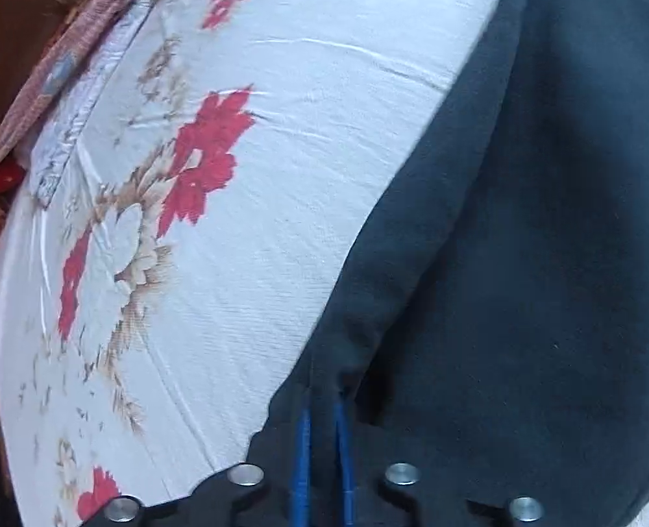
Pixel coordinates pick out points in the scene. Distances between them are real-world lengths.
What's the distance between the spot at (409, 97) and the spot at (514, 131)?

66 mm

Report the depth value at the spot at (146, 408).

241 mm

Quick one: the spot at (24, 414) or the spot at (514, 131), which is farther out from the camera?

the spot at (24, 414)

Of the spot at (409, 97) and the spot at (194, 236), which one is farther from the camera?

the spot at (194, 236)

